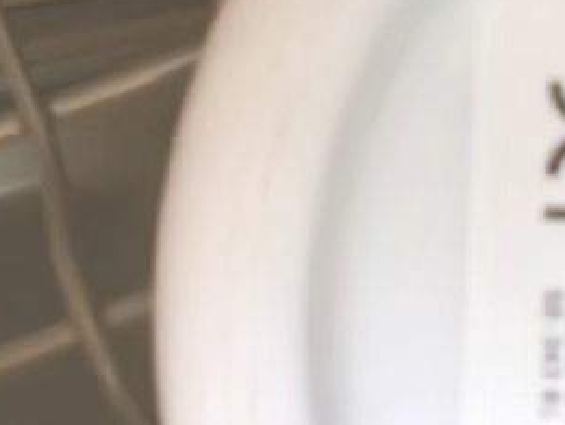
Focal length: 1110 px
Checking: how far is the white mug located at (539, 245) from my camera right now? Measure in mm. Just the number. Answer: 67
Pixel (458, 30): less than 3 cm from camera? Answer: Nope.
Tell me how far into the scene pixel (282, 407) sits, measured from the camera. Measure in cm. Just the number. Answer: 7
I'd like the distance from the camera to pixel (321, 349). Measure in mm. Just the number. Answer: 66
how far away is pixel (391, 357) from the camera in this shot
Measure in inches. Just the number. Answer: 3
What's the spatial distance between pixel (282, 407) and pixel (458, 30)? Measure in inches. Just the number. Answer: 1
